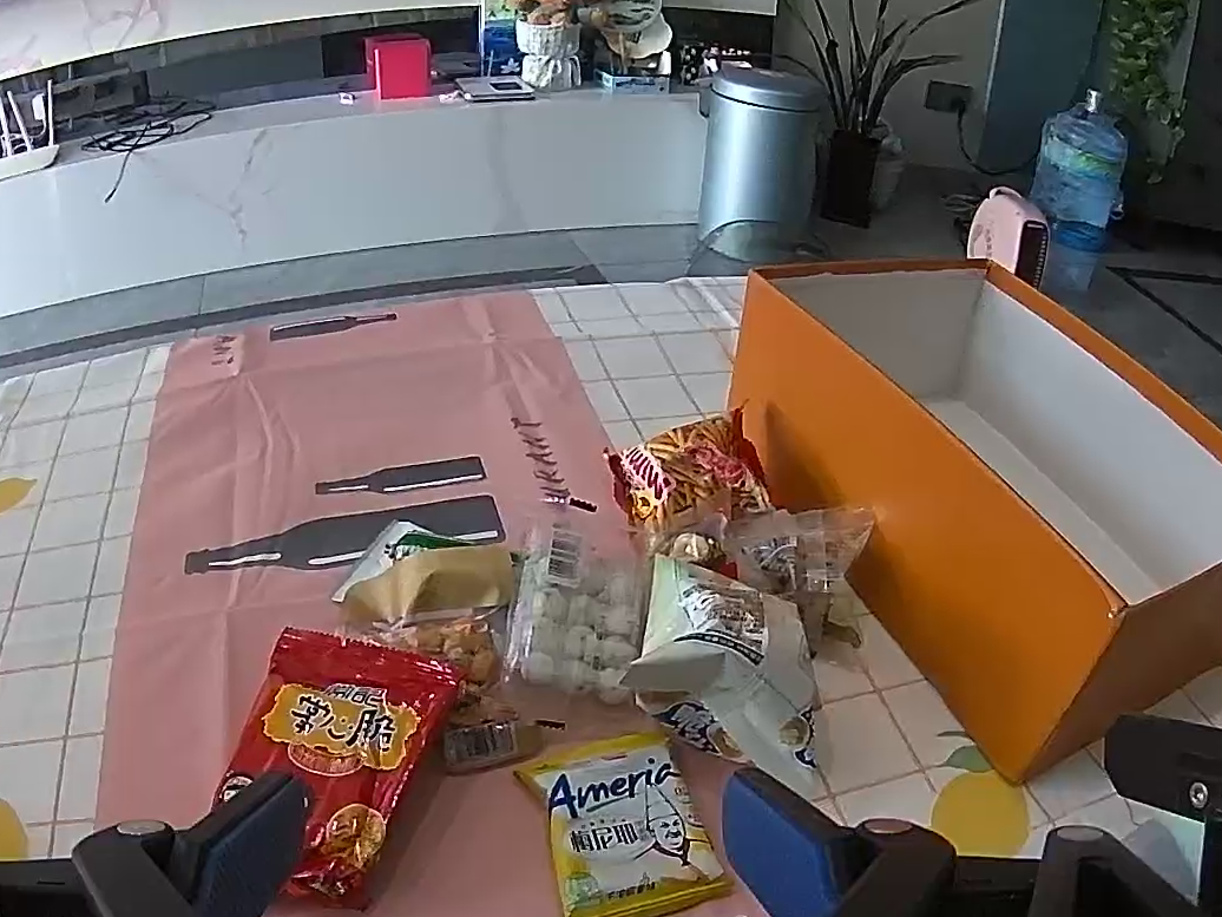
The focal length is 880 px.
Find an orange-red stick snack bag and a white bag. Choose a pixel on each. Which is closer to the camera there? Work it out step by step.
Orange-red stick snack bag: at (687, 473), depth ≈ 45.5 cm
White bag: at (728, 668), depth ≈ 32.6 cm
Depths: 32.6 < 45.5
Closer to the camera: white bag
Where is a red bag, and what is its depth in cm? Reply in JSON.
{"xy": [339, 762], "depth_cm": 32.6}
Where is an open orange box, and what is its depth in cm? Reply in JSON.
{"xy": [999, 603], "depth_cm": 34.3}
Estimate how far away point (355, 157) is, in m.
1.66
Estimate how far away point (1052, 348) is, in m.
0.49
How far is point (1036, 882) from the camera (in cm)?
7.9
